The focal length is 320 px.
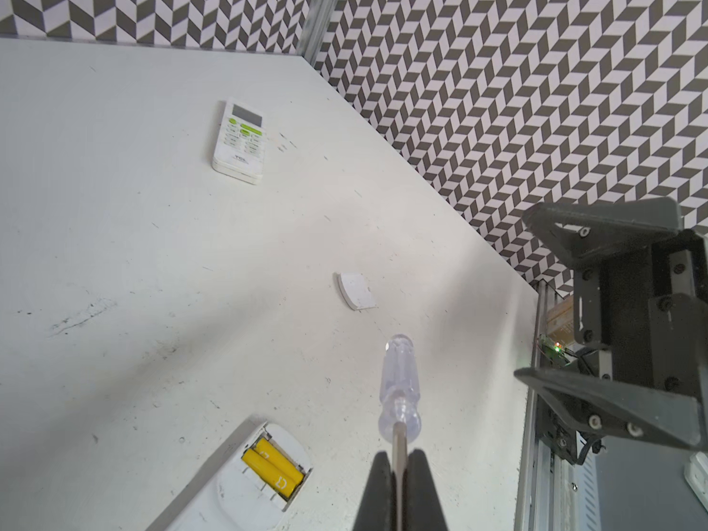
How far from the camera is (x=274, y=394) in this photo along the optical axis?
11.05 inches

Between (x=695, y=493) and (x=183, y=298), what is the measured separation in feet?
2.88

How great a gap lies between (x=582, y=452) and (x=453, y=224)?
1.366 ft

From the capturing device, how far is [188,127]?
0.43 meters

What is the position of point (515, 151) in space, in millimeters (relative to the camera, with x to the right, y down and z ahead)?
(337, -219, 640)

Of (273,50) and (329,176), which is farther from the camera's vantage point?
(273,50)

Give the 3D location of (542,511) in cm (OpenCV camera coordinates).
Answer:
(21.7, 26.7, 33.2)

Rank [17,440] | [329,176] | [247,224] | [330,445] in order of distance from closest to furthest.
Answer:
[17,440], [330,445], [247,224], [329,176]

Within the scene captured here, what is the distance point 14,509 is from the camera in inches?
7.37

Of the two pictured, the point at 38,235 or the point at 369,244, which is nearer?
the point at 38,235

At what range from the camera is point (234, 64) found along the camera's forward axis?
576 mm

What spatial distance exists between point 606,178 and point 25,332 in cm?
80.4

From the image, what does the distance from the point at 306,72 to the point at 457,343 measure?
0.59 m

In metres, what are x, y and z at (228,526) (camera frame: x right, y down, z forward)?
(-0.082, 0.163, 0.213)

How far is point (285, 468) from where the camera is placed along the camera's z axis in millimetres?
240

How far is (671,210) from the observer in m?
0.15

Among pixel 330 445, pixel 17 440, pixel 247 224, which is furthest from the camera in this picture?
pixel 247 224

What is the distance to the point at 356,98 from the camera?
769 millimetres

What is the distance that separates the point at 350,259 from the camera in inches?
16.92

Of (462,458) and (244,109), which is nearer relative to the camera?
(462,458)

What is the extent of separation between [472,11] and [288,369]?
2.187ft

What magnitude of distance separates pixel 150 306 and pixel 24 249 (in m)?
0.09

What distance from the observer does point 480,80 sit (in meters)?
0.63
